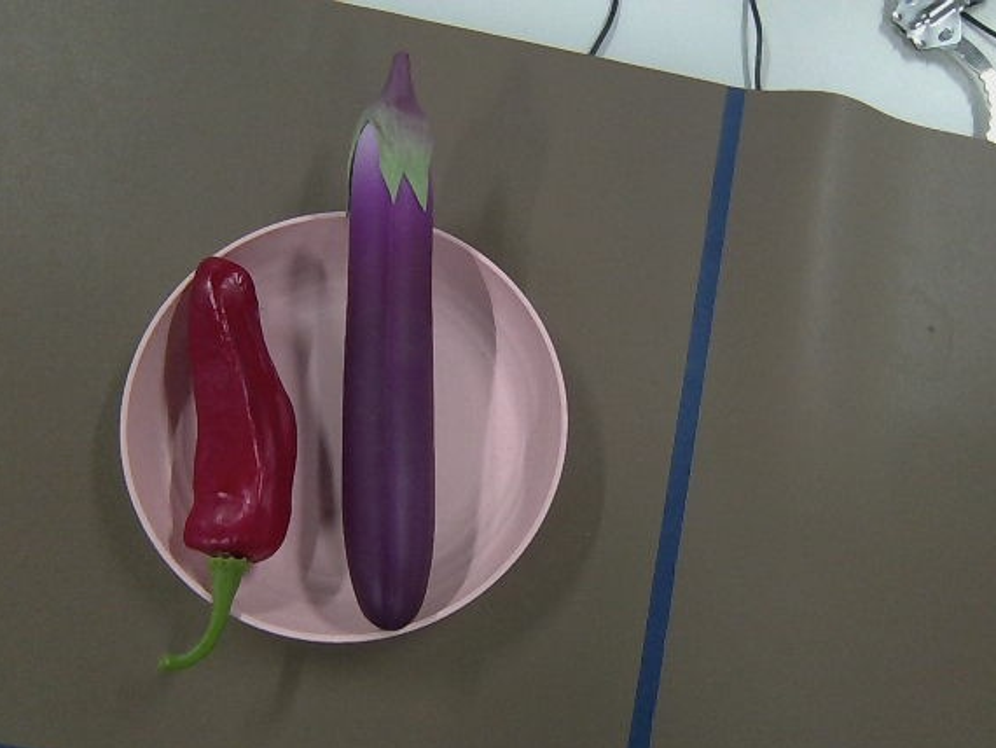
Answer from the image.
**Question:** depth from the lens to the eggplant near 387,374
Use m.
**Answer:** Depth: 0.349m.

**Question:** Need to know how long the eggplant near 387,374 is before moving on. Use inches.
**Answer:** Maybe 9.4in.

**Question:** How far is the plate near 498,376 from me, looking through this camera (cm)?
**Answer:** Estimated at 39.6cm.

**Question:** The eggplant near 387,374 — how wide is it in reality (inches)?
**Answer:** I'd say 1.5in.

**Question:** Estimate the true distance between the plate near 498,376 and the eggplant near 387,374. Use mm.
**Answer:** approx 66mm

